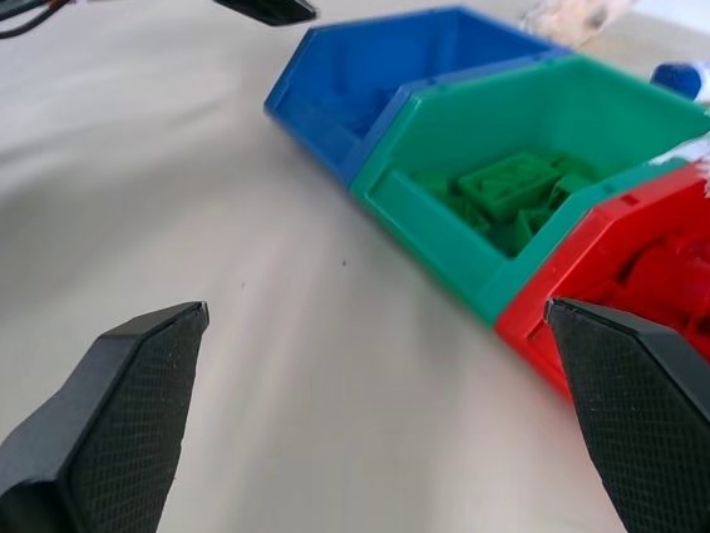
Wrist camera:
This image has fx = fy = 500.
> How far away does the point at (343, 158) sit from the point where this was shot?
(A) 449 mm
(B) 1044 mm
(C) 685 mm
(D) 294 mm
D
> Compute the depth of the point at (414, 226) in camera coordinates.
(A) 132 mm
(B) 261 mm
B
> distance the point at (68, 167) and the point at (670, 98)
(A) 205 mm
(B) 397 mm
B
